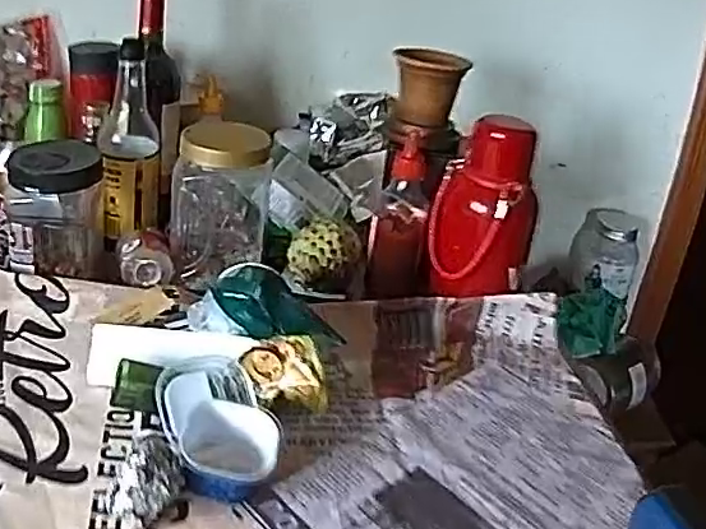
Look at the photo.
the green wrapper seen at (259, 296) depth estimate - 60.0 cm
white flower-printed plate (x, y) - not in this picture
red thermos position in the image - (484, 207)
